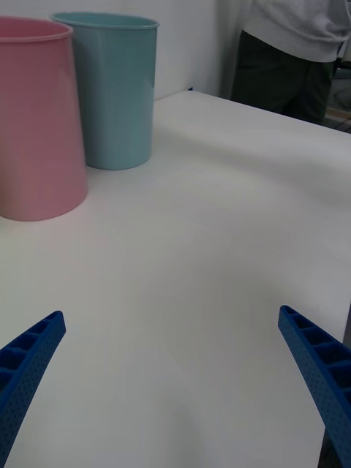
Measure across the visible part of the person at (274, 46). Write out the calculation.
Actual size: about 34.9 cm
Opposite edges: (239, 37), (333, 63)
Size in pixels = sqrt((333 - 239)^2 + (63 - 37)^2) = 98 px
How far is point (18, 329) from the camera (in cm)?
26.9
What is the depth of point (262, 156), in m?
0.62
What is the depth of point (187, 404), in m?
0.25
